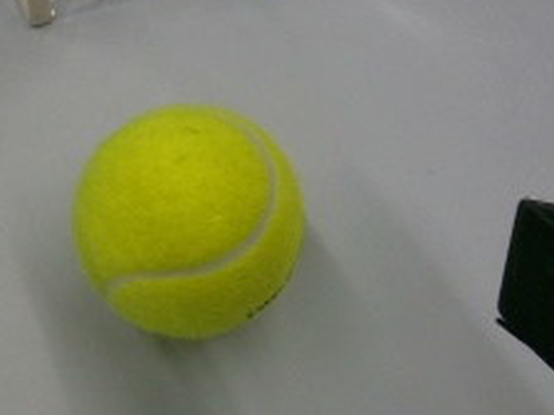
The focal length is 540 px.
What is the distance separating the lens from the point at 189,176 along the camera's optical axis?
127 mm

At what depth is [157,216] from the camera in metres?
0.125

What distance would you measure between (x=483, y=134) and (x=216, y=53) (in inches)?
4.62

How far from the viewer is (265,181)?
0.445 ft

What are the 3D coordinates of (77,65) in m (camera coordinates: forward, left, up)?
(0.222, 0.087, 0.062)

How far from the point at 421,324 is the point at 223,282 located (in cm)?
8.6

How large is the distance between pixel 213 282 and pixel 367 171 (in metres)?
0.105

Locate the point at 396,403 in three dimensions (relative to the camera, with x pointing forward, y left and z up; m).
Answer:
(0.175, -0.036, -0.060)

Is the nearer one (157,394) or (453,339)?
(157,394)

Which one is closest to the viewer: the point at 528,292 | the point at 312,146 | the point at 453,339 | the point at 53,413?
the point at 528,292

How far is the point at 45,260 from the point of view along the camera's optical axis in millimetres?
177

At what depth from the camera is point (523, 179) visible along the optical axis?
0.741ft

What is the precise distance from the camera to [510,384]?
0.605 ft

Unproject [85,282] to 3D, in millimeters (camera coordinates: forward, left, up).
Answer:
(176, 65, -26)

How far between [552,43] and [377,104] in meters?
0.098

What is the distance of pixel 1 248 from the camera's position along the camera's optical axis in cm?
17.6

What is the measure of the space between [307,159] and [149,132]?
9.2 centimetres

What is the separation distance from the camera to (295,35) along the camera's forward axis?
0.248 metres

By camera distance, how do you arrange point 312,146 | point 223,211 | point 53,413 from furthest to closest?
1. point 312,146
2. point 53,413
3. point 223,211

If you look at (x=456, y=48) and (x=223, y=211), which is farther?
(x=456, y=48)

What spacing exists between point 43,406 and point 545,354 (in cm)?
13.4

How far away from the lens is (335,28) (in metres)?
0.254

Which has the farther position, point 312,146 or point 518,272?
point 312,146
